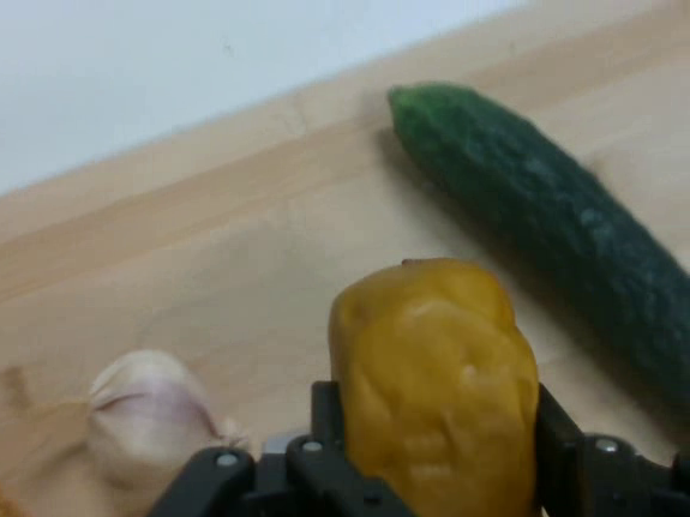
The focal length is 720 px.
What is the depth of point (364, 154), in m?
0.305
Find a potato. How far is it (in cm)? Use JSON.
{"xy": [437, 389], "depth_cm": 14.8}
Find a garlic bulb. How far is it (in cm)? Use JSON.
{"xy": [151, 412], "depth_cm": 25.0}
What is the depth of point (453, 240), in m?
0.298
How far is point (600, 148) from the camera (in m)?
0.302
